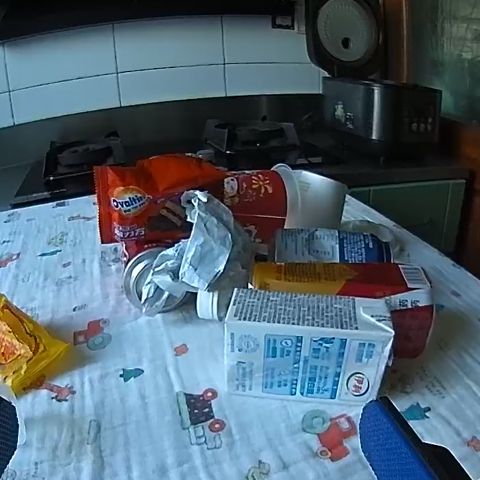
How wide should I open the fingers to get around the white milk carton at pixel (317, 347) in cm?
approximately 7.0 cm
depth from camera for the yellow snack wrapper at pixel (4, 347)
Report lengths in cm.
approximately 32.8 cm
